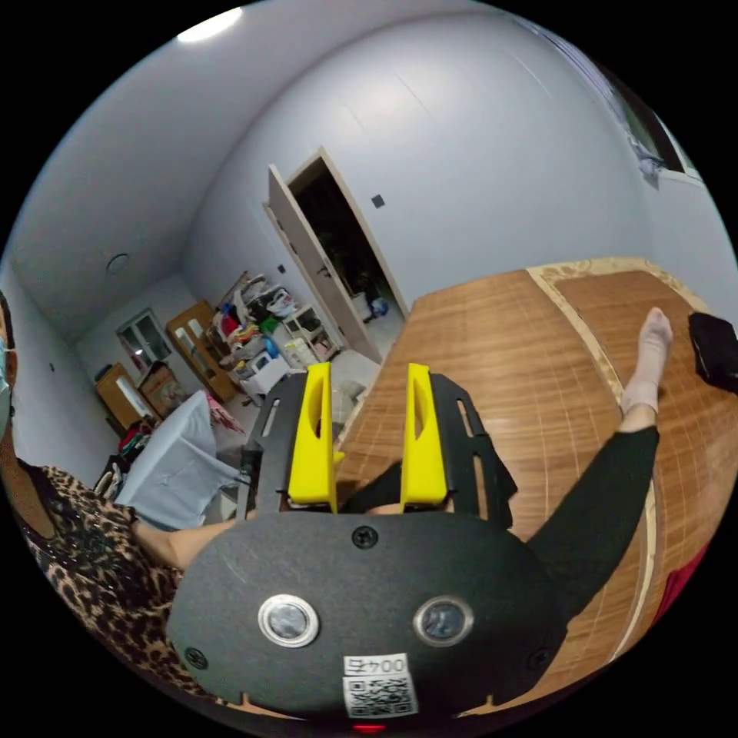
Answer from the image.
Find out if the surface at x=525, y=314 is farther than 0.5 m from the camera
(yes/no)
Yes
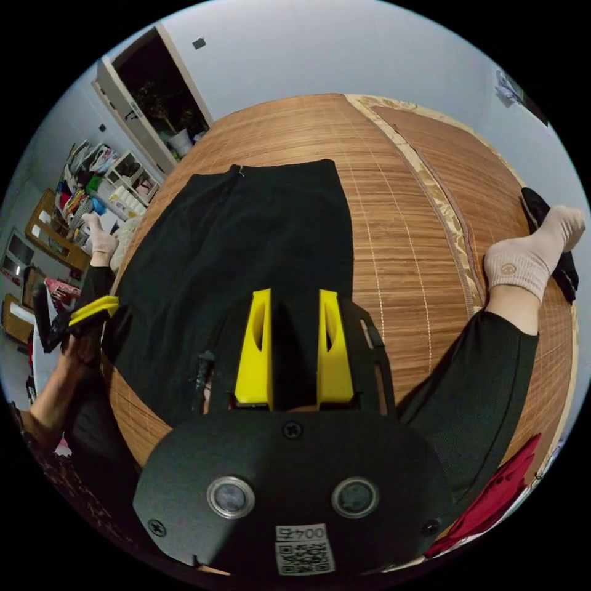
Find out if the surface at x=160, y=307 is farther than 0.6 m from the camera
(yes/no)
No
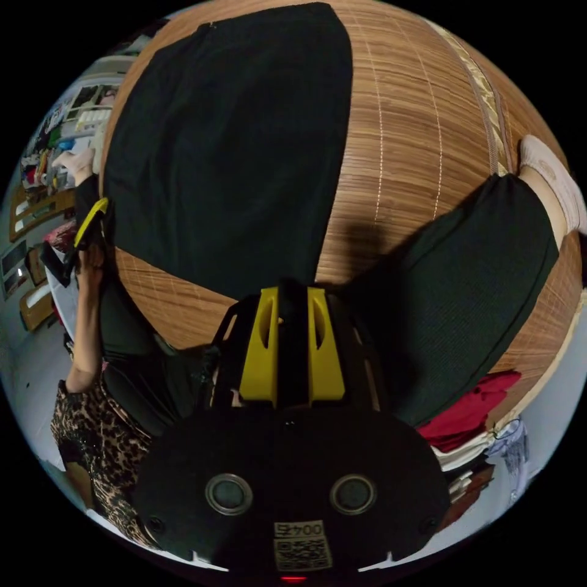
Find out if the surface at x=302, y=145 is farther than 0.08 m from the camera
(yes/no)
Yes
